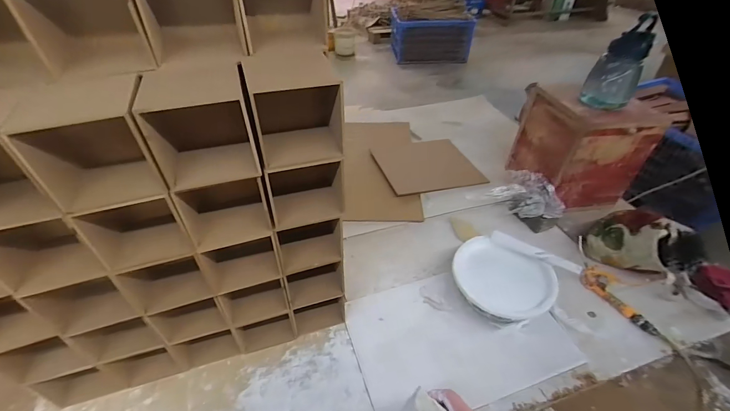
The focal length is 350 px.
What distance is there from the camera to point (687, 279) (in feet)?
2.686

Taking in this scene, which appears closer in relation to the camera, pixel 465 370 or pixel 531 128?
pixel 465 370

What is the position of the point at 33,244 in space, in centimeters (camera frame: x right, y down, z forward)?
(-44.3, 5.2, 47.0)

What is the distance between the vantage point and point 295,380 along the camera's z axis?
0.698 m

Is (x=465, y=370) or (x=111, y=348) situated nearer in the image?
(x=111, y=348)

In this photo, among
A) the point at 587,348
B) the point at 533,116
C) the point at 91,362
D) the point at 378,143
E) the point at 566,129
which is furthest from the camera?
the point at 378,143

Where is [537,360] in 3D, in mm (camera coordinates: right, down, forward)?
(373, 333, 757)

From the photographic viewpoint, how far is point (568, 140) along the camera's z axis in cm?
90.5

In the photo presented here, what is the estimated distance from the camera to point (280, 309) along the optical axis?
69.5 centimetres

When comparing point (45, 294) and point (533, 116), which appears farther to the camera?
point (533, 116)

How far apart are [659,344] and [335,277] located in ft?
2.419

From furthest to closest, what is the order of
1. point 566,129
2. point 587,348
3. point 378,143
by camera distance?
point 378,143 → point 566,129 → point 587,348

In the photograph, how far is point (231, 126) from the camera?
492 mm

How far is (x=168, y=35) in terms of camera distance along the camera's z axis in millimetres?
489

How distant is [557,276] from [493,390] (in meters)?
0.294

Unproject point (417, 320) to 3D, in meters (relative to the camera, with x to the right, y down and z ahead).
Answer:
(0.122, 0.265, 0.812)

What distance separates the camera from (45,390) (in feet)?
2.049

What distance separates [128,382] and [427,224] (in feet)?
2.544

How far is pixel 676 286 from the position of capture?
872 mm

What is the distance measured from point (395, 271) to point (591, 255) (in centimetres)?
55.9

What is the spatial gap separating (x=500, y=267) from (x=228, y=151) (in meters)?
0.636

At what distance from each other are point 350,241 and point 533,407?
54.8cm

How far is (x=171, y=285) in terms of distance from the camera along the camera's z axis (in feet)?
1.861
